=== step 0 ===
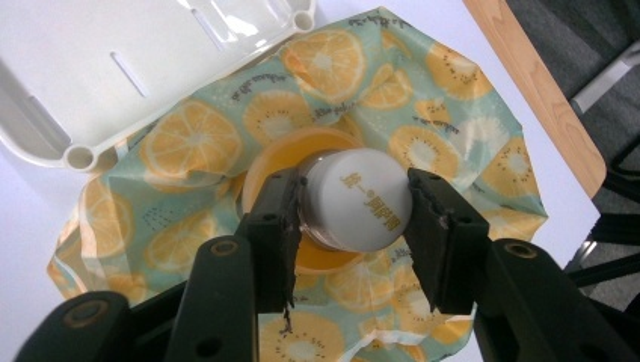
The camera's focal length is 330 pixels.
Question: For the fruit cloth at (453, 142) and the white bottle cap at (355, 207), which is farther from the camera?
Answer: The fruit cloth.

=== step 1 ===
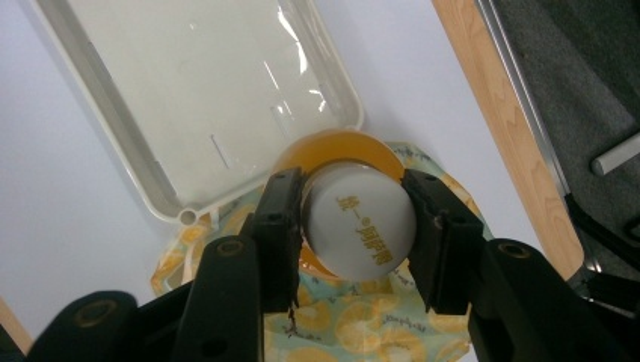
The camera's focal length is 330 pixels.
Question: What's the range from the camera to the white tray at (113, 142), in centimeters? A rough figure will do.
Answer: Looks like 26 centimetres.

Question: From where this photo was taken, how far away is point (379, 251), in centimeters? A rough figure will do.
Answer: The depth is 9 centimetres.

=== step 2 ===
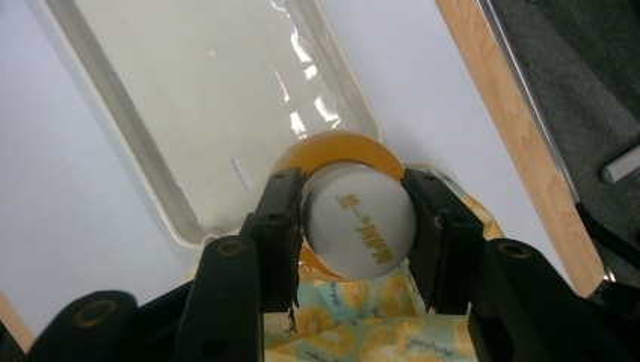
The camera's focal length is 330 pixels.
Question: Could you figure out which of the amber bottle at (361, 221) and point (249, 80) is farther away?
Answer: That's point (249, 80).

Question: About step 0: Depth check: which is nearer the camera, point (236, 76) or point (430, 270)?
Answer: That would be point (430, 270).

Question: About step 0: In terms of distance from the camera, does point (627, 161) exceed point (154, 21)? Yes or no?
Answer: yes

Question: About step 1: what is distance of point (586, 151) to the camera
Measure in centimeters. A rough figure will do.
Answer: About 121 centimetres.

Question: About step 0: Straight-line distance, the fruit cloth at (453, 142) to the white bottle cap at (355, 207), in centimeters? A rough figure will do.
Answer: Just about 15 centimetres.

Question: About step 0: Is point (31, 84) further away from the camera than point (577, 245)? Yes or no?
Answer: no

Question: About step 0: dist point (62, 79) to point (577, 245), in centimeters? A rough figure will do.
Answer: approx 47 centimetres

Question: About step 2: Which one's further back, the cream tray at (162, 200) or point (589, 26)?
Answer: Point (589, 26) sits farther back.

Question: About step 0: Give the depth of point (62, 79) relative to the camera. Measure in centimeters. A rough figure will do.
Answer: I'd say 21 centimetres.

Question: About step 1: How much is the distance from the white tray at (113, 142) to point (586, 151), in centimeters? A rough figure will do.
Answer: That's roughly 149 centimetres.

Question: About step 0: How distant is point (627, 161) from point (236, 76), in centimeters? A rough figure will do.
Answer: Approximately 164 centimetres.

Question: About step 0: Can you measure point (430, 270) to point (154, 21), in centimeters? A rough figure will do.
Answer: Approximately 24 centimetres.

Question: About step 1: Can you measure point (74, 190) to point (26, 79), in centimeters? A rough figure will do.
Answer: Best guess: 10 centimetres.

